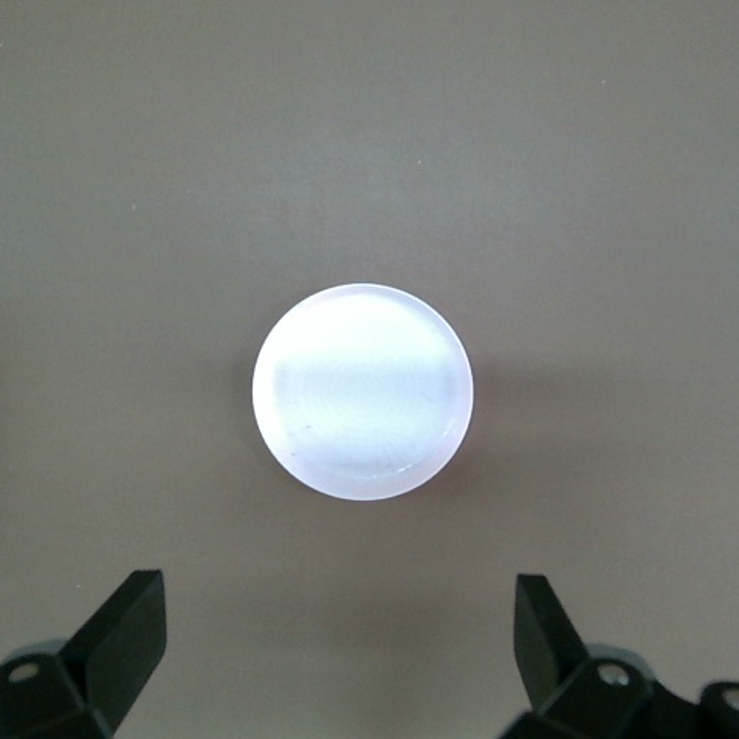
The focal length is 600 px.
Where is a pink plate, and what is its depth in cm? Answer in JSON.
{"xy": [364, 390], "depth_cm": 51.8}
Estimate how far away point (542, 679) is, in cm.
12.5
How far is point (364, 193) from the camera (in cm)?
49.5
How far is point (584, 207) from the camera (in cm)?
49.4
